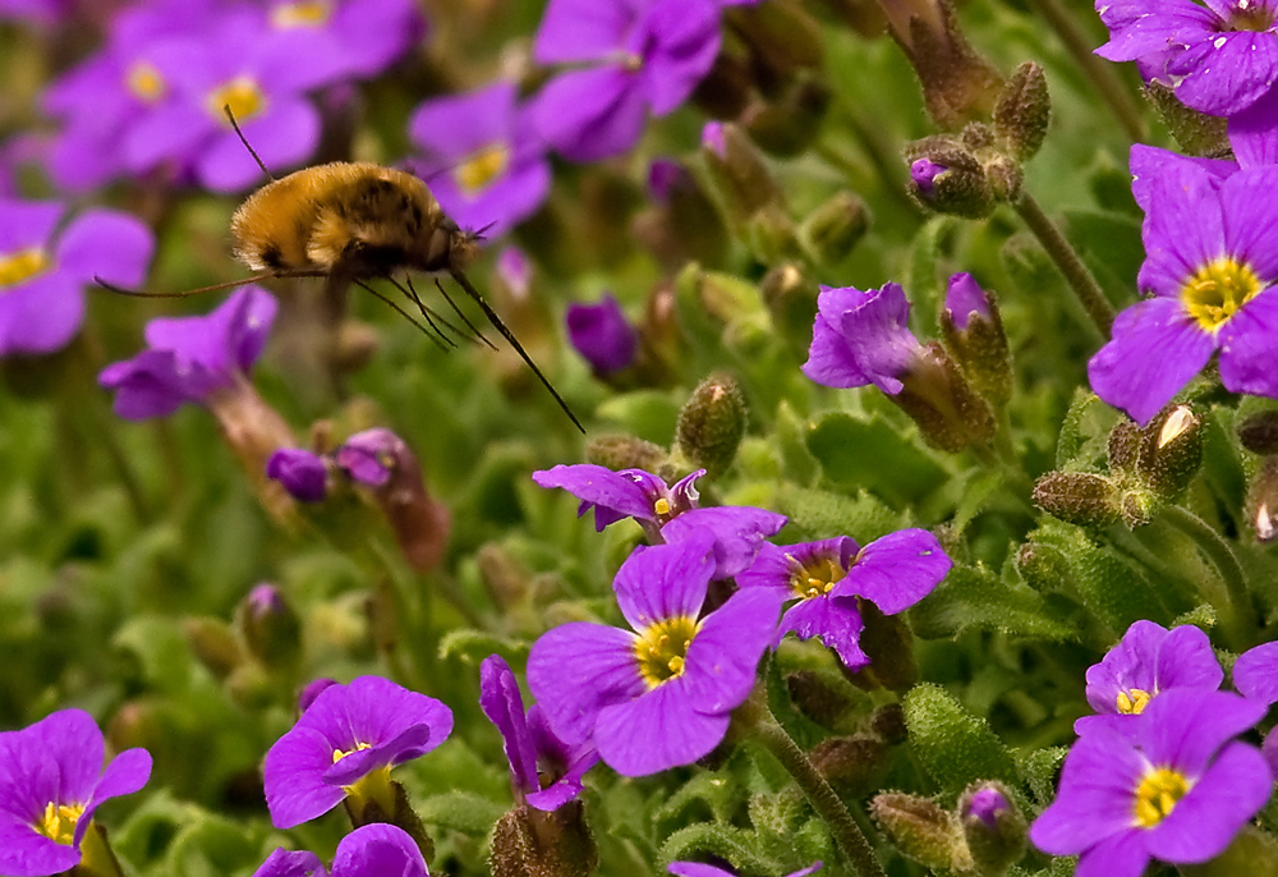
distance from camera to the bee fly at 359,242: 4.6 inches
true distance the point at 345,712 to the bee fly at 359,242: 1.0 inches
depth of the flower stem at 1067,262: 4.5 inches
range the point at 974,596 to the purple flower at 653,662: 0.7 inches
